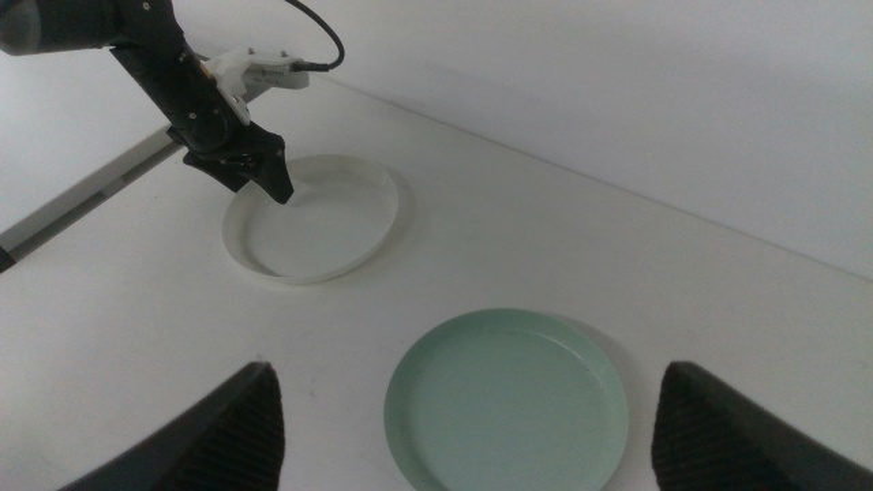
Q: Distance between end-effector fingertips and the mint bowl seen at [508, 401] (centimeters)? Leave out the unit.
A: 39.3
